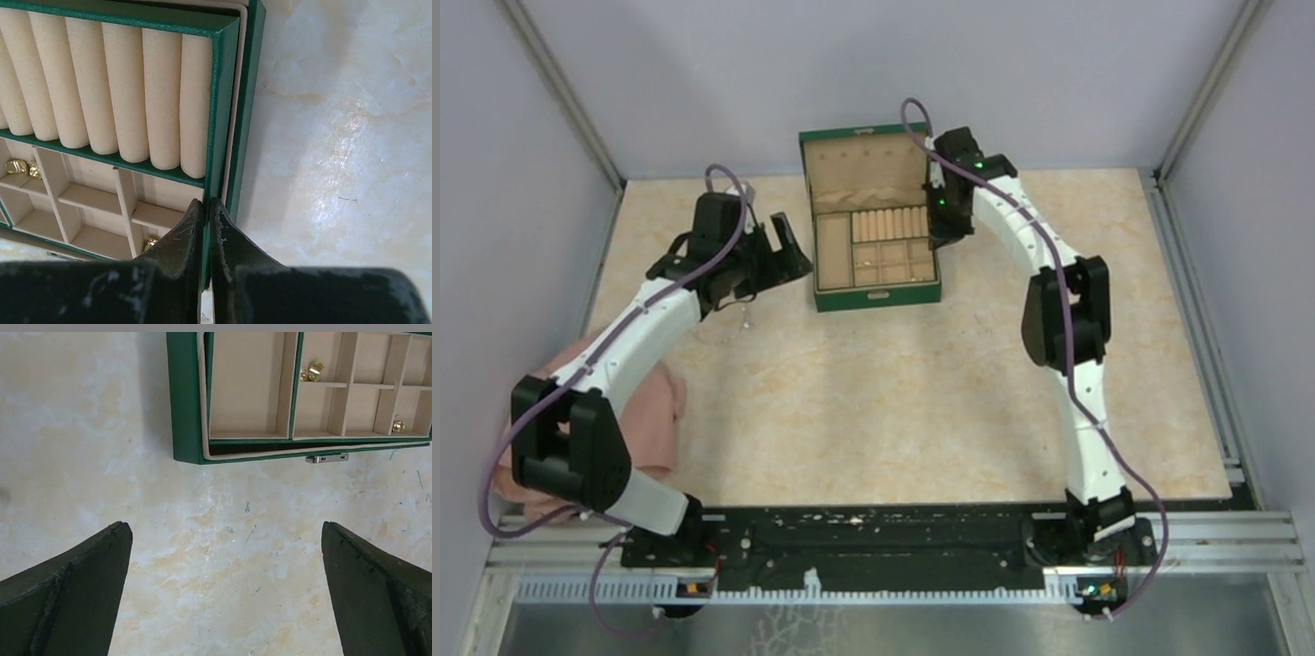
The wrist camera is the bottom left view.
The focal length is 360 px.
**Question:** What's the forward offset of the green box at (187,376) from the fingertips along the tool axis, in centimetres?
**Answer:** 13.6

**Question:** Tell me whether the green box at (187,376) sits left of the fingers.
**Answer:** Yes

